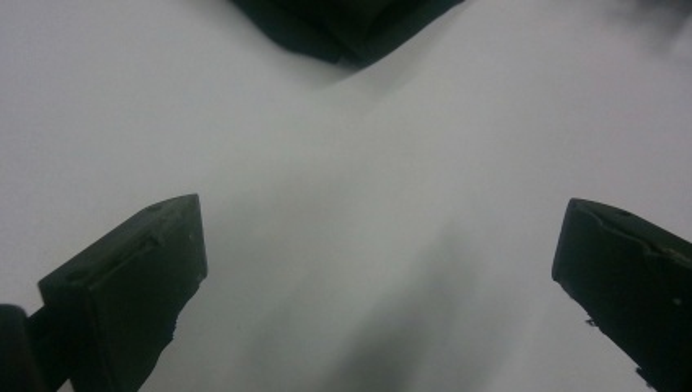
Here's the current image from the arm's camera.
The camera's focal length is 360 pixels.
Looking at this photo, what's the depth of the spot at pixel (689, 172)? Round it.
About 19cm

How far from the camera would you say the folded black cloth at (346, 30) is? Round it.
About 17cm

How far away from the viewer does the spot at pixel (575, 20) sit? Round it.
About 25cm

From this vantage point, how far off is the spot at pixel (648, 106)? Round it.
About 21cm

